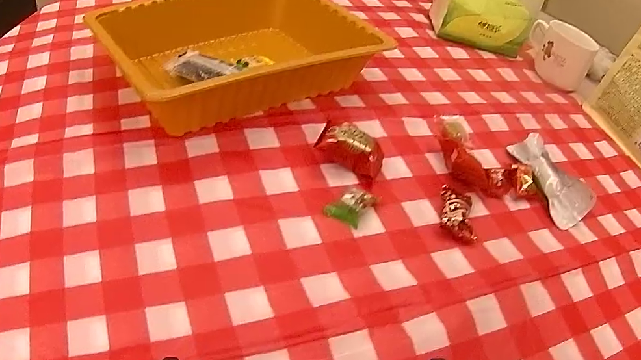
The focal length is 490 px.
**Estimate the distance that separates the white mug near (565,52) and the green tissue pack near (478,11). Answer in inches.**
5.4 inches

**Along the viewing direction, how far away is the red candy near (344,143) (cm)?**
40.1 centimetres

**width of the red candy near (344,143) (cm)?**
3.4 centimetres

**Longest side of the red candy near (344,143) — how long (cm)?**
5.9 centimetres

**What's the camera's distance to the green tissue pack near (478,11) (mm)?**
600 millimetres

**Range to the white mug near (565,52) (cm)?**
57.0 centimetres

